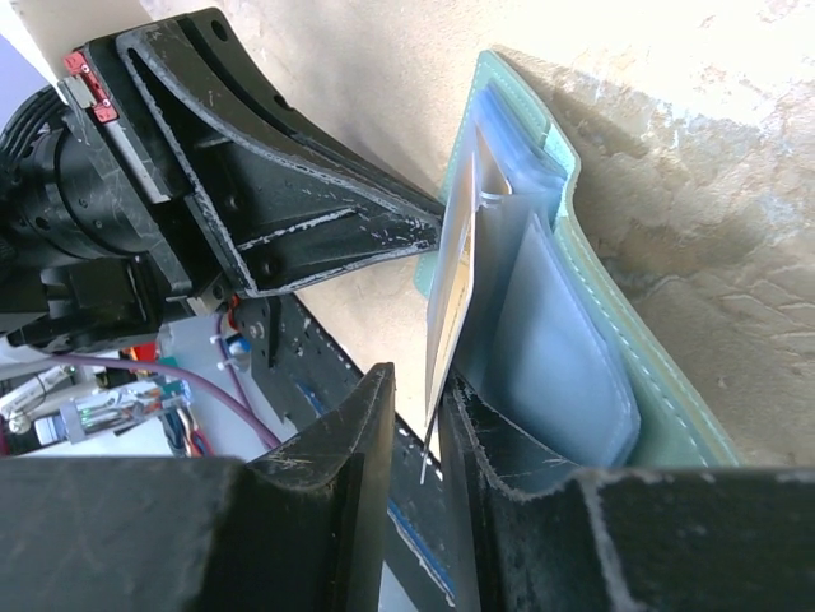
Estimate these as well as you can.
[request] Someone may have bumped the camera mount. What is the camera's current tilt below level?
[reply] 35 degrees.
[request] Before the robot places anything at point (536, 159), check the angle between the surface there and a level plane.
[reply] 79 degrees.
